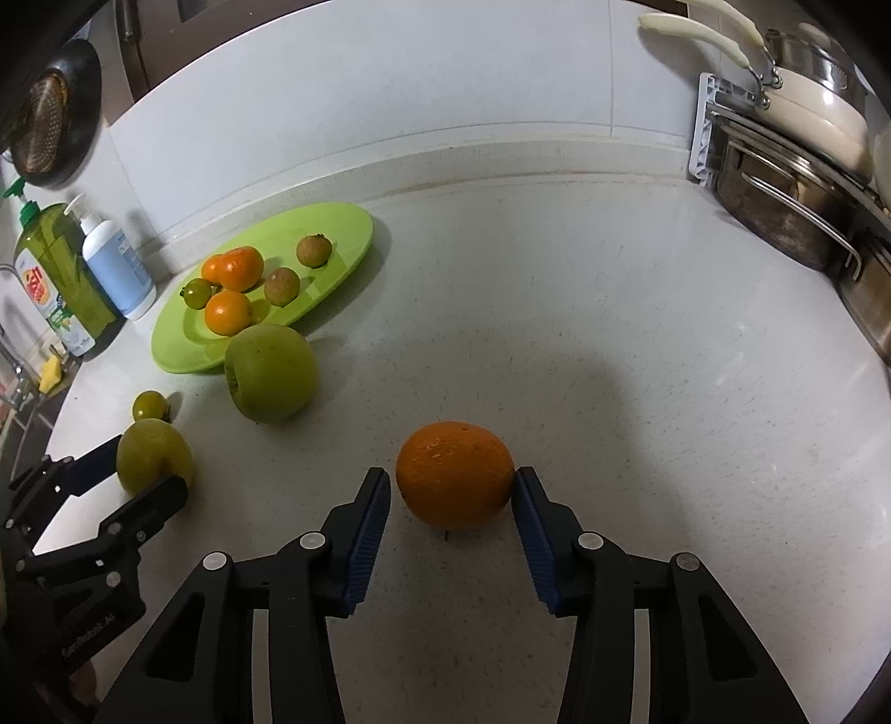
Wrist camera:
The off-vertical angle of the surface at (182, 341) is 70°.
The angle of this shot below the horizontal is 49°.
